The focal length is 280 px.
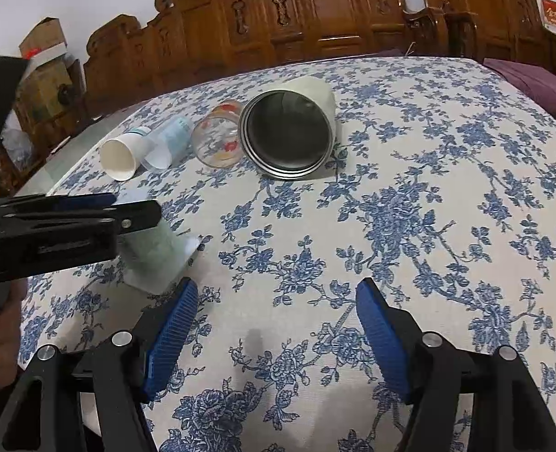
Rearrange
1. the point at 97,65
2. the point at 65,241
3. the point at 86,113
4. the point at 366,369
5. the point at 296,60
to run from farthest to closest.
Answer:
the point at 86,113
the point at 97,65
the point at 296,60
the point at 366,369
the point at 65,241

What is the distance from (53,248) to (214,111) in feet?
0.86

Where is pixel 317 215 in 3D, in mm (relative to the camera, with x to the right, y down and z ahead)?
(33, -9, 231)

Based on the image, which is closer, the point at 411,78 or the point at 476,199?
the point at 476,199

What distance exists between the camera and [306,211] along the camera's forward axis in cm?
23.7

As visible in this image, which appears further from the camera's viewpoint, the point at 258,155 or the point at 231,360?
the point at 258,155

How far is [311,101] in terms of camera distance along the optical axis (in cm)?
21.6

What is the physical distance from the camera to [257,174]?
299mm

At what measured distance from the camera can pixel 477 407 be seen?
56 mm

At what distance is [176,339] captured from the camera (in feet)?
0.30

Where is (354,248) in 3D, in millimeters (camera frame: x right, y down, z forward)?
(55, 17, 197)

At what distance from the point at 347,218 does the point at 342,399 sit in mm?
138

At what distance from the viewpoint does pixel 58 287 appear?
23.7cm

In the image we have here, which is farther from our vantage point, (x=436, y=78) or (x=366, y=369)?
(x=436, y=78)

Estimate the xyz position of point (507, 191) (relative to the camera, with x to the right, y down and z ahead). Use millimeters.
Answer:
(209, -28, 192)

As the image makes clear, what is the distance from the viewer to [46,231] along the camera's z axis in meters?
0.09

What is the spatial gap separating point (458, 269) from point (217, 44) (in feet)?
5.00

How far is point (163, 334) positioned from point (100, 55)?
7.063 feet

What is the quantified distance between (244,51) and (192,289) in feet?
4.74

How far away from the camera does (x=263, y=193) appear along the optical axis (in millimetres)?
271

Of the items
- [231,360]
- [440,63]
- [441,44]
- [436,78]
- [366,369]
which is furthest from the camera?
[441,44]

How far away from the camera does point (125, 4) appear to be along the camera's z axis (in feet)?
3.85

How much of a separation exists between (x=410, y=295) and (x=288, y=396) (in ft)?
0.31
